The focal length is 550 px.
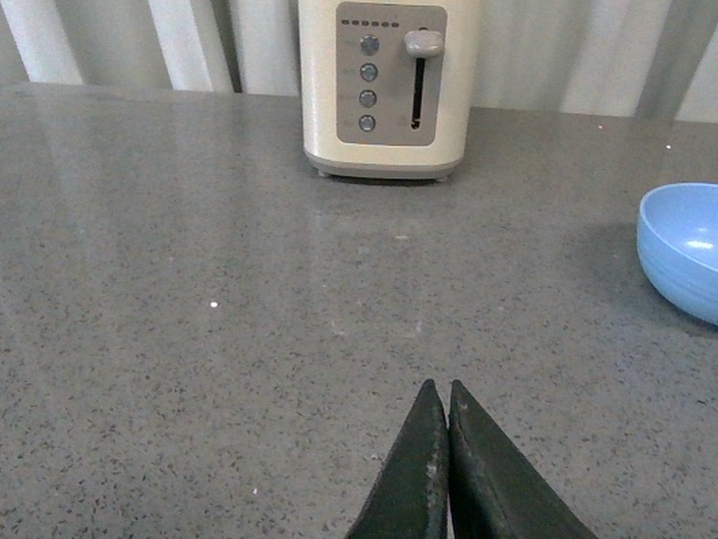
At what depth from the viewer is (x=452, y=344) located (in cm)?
32.7

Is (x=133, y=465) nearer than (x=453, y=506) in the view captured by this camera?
No

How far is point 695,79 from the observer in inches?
26.44

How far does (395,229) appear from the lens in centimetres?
44.4

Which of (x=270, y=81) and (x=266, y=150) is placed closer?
(x=266, y=150)

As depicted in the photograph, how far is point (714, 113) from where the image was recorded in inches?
27.26

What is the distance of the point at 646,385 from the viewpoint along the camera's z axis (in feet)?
0.977

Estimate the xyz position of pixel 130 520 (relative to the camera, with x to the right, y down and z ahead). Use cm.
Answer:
(-9.6, 10.6, 22.9)

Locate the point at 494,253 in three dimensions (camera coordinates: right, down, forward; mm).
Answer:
(105, -13, 417)

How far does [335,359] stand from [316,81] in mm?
252

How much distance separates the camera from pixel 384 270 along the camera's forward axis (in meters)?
0.393

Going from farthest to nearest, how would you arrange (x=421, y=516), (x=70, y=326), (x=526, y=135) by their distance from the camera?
(x=526, y=135), (x=70, y=326), (x=421, y=516)

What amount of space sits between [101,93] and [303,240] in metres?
0.484

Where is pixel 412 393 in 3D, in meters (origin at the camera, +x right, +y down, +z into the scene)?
(0.029, 0.067, 0.292)

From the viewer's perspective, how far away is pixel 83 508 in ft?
0.768

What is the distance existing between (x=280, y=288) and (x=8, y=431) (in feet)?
0.560

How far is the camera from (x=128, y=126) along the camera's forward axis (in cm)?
64.0

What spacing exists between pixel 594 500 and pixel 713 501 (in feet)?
0.180

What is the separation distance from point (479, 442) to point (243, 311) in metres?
0.287

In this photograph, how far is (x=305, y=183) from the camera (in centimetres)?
51.6

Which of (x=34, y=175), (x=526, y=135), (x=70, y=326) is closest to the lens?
(x=70, y=326)

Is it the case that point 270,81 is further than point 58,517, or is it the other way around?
point 270,81

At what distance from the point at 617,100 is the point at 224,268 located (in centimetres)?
57.0
